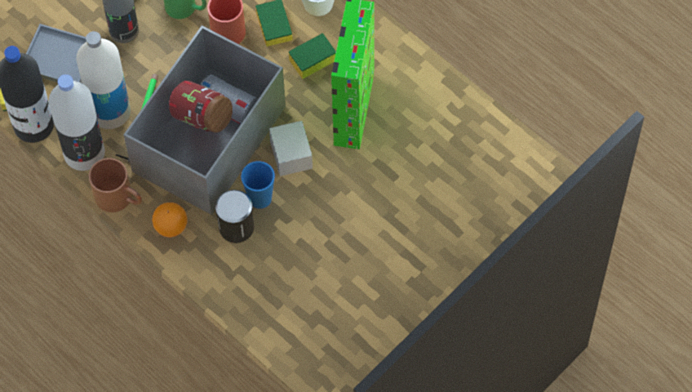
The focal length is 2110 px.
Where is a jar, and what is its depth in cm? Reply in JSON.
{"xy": [200, 107], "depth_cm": 434.0}
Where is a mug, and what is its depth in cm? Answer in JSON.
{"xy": [112, 185], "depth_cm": 447.1}
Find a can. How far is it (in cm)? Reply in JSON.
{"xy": [235, 216], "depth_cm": 431.9}
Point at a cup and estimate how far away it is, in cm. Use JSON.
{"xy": [259, 183], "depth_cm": 444.7}
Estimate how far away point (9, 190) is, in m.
5.39
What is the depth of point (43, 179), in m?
5.41
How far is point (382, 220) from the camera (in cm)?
443.3
